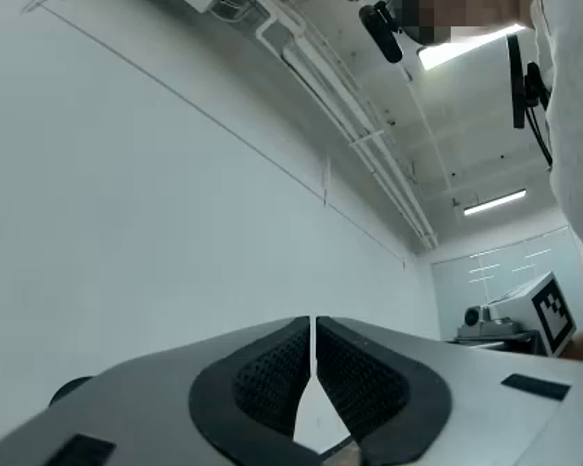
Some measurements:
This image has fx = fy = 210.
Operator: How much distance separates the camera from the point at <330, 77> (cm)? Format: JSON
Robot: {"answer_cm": 134.5}
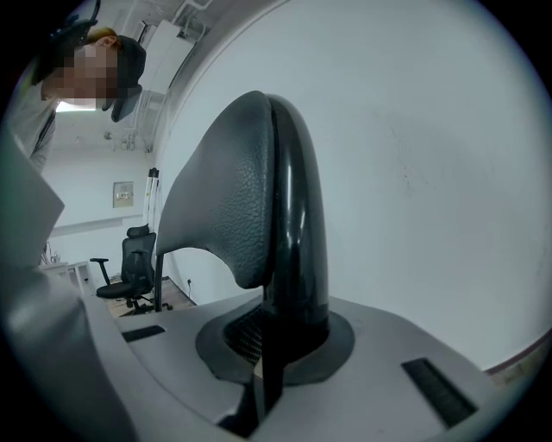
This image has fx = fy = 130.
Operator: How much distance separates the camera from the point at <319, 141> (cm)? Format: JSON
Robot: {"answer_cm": 27.7}
